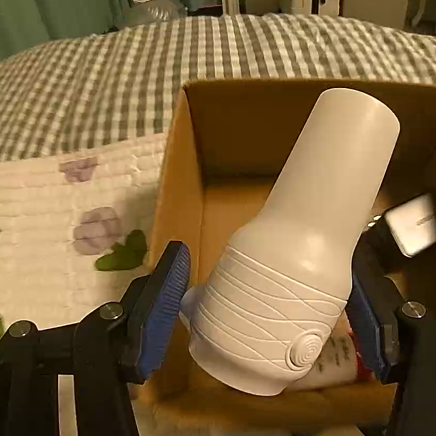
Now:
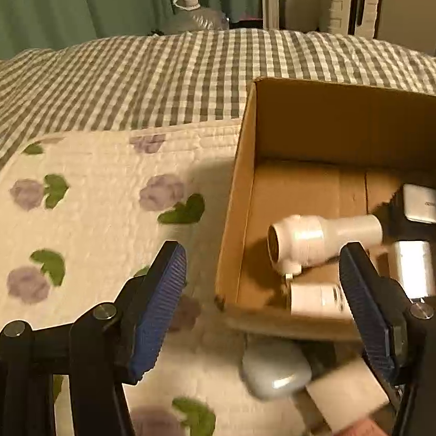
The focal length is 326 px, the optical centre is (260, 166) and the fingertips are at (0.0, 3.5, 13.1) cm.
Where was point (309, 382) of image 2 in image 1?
out of view
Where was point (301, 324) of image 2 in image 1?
[270, 405]
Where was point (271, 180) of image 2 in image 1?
[225, 202]
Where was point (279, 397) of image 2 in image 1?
out of view
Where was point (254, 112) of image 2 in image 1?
[188, 123]
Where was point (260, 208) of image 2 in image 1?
[213, 240]
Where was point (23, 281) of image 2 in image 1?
out of view
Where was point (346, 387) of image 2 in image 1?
out of view
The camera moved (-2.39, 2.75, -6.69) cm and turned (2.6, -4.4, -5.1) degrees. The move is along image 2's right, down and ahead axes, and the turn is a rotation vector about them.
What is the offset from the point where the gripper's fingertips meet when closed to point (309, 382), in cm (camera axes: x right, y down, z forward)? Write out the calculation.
Same point in image 1: out of view, so can't triangulate
Estimated depth ≈ 22.0 cm
Right of the camera ≈ 4.0 cm
Down from the camera ≈ 17.6 cm
Offset = (right, down, depth) - fingertips = (4.0, 17.6, 22.0) - (0.0, 3.5, 13.1) = (4.0, 14.1, 8.9) cm
Would the fingertips close on that exact spot? no
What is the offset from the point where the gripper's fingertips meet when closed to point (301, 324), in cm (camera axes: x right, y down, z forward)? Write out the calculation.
Same point in image 1: (270, 405)
Lens distortion: too large to triangulate
Estimated depth ≈ 16.9 cm
Right of the camera ≈ 2.4 cm
Down from the camera ≈ 9.0 cm
Offset = (right, down, depth) - fingertips = (2.4, 9.0, 16.9) - (0.0, 3.5, 13.1) = (2.4, 5.5, 3.8) cm
Would the fingertips close on that exact spot? no
